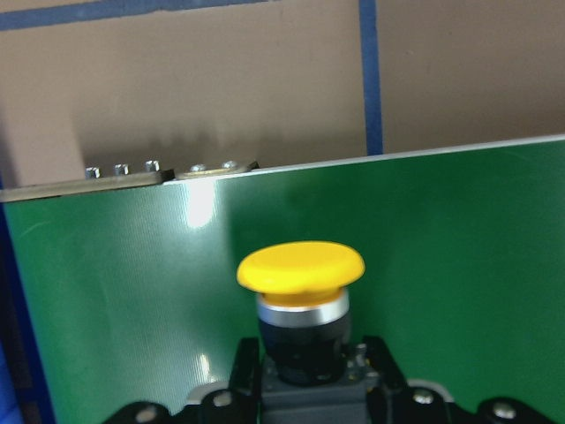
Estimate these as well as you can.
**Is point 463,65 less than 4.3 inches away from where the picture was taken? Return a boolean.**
false

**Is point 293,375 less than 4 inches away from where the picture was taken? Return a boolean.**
false

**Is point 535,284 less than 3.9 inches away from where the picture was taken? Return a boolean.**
false

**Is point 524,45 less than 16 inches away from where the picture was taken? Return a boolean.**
true

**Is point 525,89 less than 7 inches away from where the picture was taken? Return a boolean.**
false

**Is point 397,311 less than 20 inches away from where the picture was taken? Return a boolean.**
true

